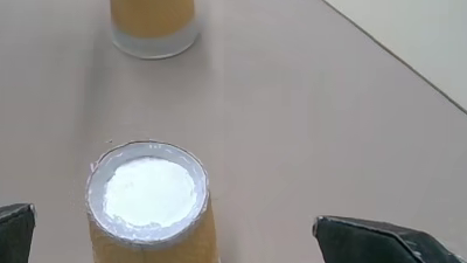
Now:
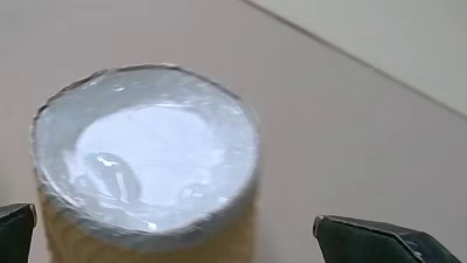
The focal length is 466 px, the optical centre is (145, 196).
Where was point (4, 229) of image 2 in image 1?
on the gripper
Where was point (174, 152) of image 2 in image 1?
out of view
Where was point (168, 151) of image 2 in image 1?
out of view
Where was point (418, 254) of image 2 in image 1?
on the gripper
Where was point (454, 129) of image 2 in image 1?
out of view
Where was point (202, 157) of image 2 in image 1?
out of view
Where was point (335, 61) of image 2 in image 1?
out of view
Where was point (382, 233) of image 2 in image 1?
on the gripper
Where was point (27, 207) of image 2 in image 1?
on the gripper
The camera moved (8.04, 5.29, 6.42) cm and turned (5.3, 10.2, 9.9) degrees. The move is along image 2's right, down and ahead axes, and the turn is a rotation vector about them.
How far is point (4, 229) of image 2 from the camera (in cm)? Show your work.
Match in image 1: it moves with the camera, so can't triangulate
Estimated depth ≈ 8.2 cm
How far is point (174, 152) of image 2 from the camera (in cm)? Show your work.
Match in image 1: out of view, so can't triangulate
Estimated depth ≈ 10.3 cm
